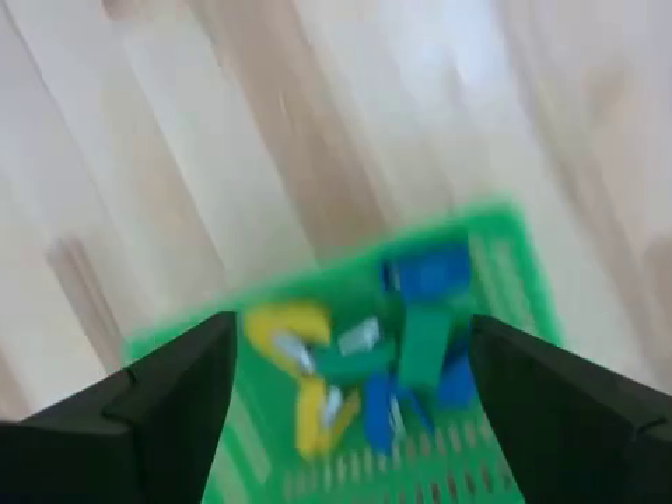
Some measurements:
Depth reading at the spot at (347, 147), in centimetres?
20.6 cm.
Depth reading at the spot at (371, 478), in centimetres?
20.6 cm.
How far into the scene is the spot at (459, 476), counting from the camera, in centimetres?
19.1 cm.
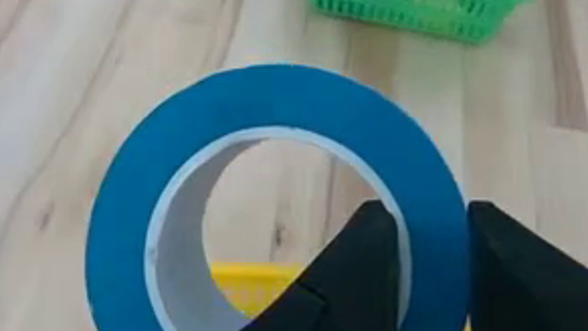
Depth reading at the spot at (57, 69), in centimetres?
40.9 cm.
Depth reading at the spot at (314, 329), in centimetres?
6.6 cm.
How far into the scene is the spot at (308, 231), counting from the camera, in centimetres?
35.9 cm.
